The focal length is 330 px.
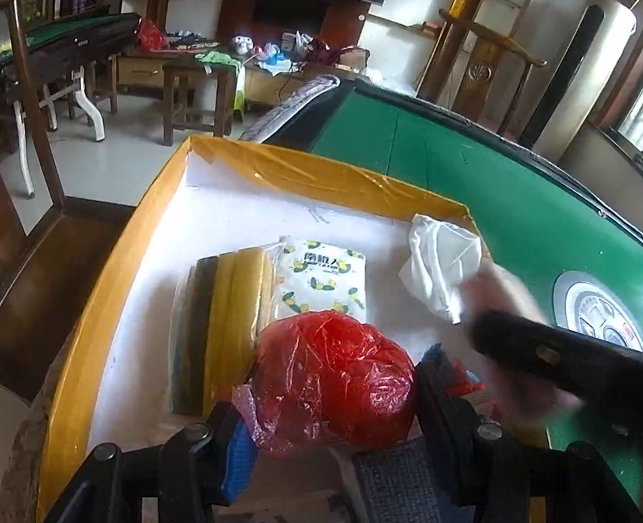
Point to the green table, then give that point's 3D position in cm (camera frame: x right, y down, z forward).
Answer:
(508, 198), at (25.6, -9.1, 40.0)

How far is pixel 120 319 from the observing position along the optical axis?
146mm

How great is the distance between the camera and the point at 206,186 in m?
0.23

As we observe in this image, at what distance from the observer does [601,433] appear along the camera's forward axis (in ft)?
0.58

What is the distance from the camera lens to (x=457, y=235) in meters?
0.22

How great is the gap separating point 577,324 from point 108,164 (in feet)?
6.13

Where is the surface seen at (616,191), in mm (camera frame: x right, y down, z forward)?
(1641, -437, 1279)

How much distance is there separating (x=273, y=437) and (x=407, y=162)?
363mm

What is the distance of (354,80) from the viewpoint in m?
0.55

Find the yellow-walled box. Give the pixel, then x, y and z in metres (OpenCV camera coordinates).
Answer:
(94, 295), at (-0.097, 0.013, 0.117)

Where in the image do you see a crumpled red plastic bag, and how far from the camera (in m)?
[342,381], 0.098 m

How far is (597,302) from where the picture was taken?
29.6 cm

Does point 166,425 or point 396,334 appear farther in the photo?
point 396,334

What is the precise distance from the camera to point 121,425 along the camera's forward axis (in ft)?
0.39

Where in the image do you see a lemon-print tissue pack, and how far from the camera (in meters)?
(320,279), 0.181 meters

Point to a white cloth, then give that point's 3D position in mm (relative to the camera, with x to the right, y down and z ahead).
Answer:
(444, 263), at (80, 1, 207)

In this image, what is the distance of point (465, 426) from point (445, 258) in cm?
14.9

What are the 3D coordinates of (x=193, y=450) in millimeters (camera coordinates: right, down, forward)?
(-33, 46, 69)

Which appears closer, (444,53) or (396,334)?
(396,334)

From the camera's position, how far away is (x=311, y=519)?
0.10 meters

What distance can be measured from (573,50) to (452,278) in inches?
85.69

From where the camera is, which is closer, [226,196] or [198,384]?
[198,384]
